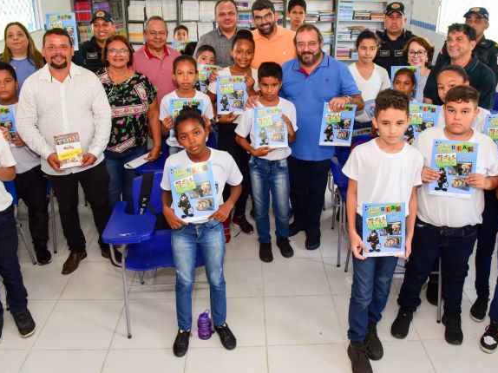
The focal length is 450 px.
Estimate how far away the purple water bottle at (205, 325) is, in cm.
268.4
